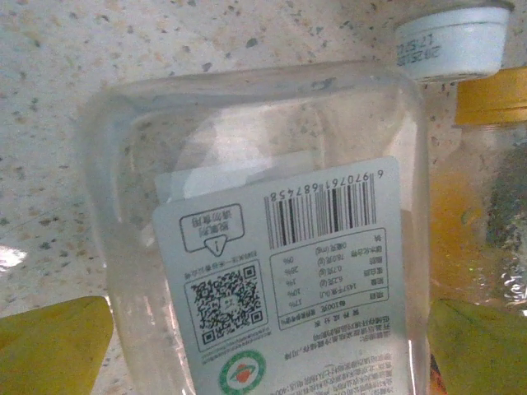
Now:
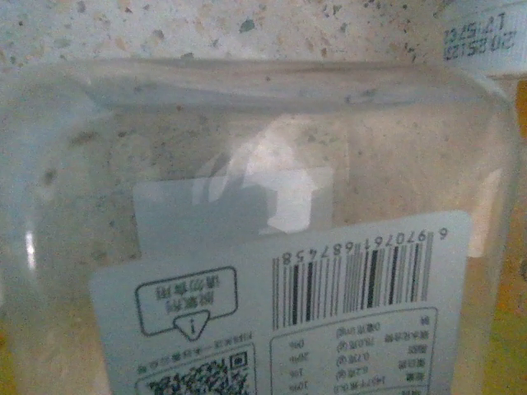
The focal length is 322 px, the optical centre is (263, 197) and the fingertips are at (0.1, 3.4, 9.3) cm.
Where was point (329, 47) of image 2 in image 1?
[314, 58]
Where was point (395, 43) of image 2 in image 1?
[365, 55]
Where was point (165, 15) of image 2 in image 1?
[190, 34]
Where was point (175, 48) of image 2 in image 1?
[198, 59]
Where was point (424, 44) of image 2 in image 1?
[386, 56]
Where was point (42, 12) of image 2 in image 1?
[102, 33]
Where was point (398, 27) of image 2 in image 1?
[367, 43]
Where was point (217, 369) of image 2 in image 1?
[235, 278]
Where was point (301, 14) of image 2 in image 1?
[292, 34]
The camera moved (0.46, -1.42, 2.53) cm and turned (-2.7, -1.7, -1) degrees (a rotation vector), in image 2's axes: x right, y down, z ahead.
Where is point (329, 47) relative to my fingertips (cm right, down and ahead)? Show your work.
Same point in image 1: (314, 58)
Lens distortion: small
Corrected for the turn = (314, 58) rotated by (2.7, 1.7, 1) degrees = (328, 40)
Shift in y = 40 − 47 = -7 px, too small to triangulate
Depth by eye ≈ 9.4 cm
Right of the camera = (x − centre x) × depth ÷ focal length = (329 − 263) × 9.4 ÷ 322 = 1.9 cm
Down from the camera = (y − centre y) × depth ÷ focal length = (47 − 197) × 9.4 ÷ 322 = -4.4 cm
From the fingertips = (right, down, depth) − fingertips = (1.9, -4.4, 9.4) − (0.1, 3.4, 9.3) = (1.8, -7.8, 0.1) cm
Between the fingers? no
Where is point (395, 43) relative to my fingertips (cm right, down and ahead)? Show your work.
Same point in image 1: (365, 55)
Lens distortion: small, but the point shifts too little to triangulate reliably
Depth by eye ≈ 9.9 cm
Right of the camera = (x − centre x) × depth ÷ focal length = (395 − 263) × 9.9 ÷ 322 = 4.1 cm
Down from the camera = (y − centre y) × depth ÷ focal length = (43 − 197) × 9.9 ÷ 322 = -4.7 cm
From the fingertips = (right, down, depth) − fingertips = (4.1, -4.7, 9.9) − (0.1, 3.4, 9.3) = (4.0, -8.1, 0.6) cm
Between the fingers? no
